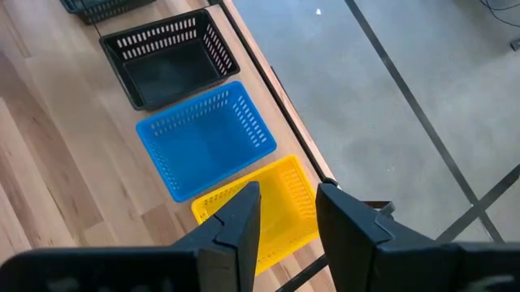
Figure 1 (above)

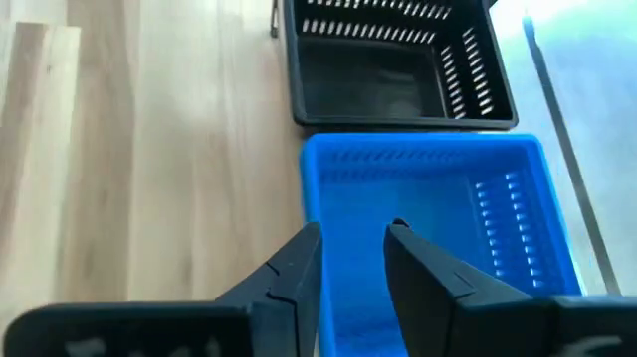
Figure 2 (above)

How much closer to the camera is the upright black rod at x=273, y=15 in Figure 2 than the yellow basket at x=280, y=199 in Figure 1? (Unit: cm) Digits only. 12.6
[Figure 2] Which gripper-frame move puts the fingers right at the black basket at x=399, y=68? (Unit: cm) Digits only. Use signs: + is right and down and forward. [+6.5, -4.7, +24.8]
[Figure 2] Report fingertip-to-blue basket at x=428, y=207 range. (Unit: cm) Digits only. 20.5
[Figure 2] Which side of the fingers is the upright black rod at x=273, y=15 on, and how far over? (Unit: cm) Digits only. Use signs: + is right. -5.8
